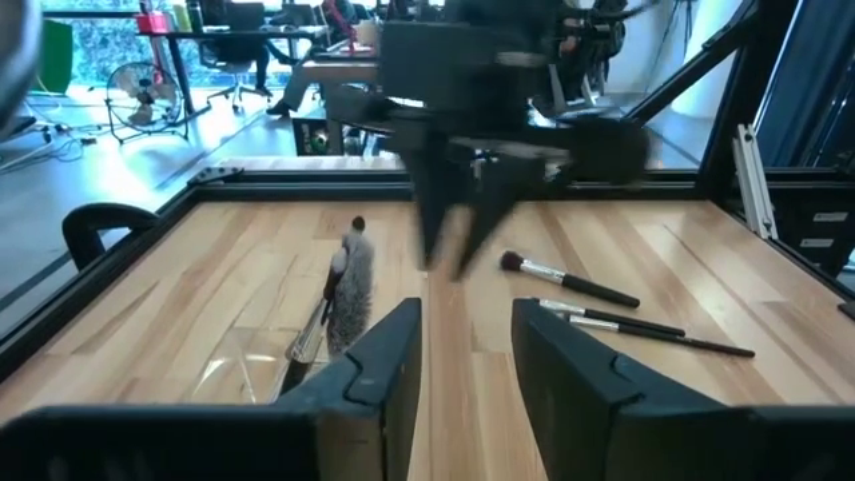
the fluffy grey-headed brush seen at <352, 298> L-R distance from jaws: left 5.0 cm
the fluffy grey-headed brush seen at <352, 298> camera range: 21.9 cm
